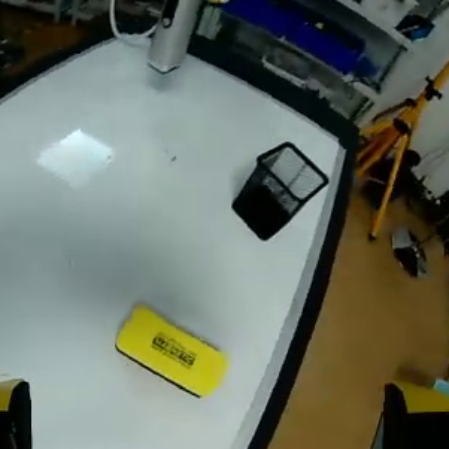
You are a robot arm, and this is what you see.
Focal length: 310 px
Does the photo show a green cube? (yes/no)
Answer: no
Give me a length estimate for the eraser. Not visible? Then just say "skip".
Answer: Best guess, 114 millimetres.
